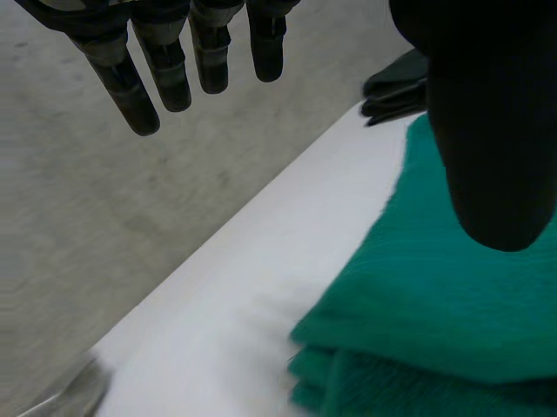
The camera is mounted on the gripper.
Operator: Is point 347,78 more remote from the camera than point 144,236? Write 1 for yes and 0 for no.
Robot: 1
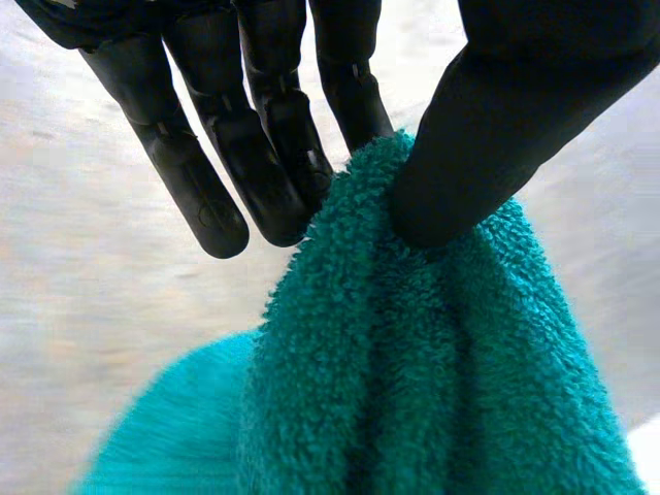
Operator: Is point 173,270 more remote from the camera than point 638,96? Write 1 for yes and 0 for no.
Robot: 0
